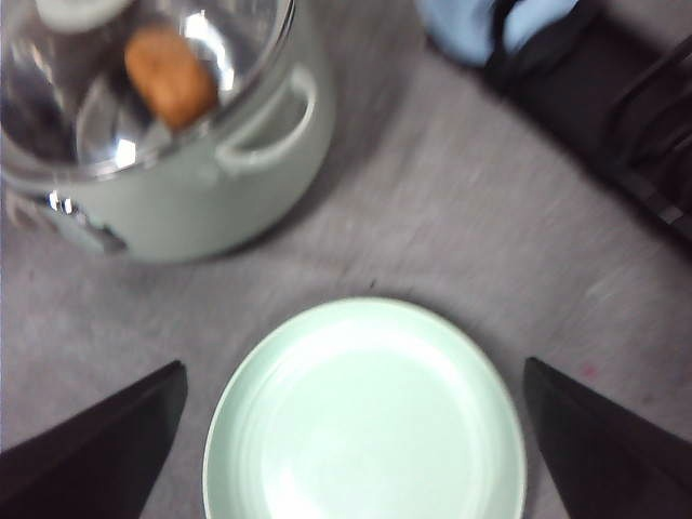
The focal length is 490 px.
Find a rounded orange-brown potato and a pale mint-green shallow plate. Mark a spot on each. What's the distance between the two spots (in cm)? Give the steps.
Rounded orange-brown potato: at (176, 87), depth ≈ 35.4 cm
Pale mint-green shallow plate: at (366, 411), depth ≈ 32.8 cm
Gap across the image ≈ 26.3 cm
Depth gap = 35.4 - 32.8 = 2.6 cm
Total distance = √(gap across the image² + depth gap²) = √(26.3² + 2.6²) = 26.4 cm
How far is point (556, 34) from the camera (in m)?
0.403
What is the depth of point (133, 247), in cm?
34.2
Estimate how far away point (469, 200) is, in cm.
38.4
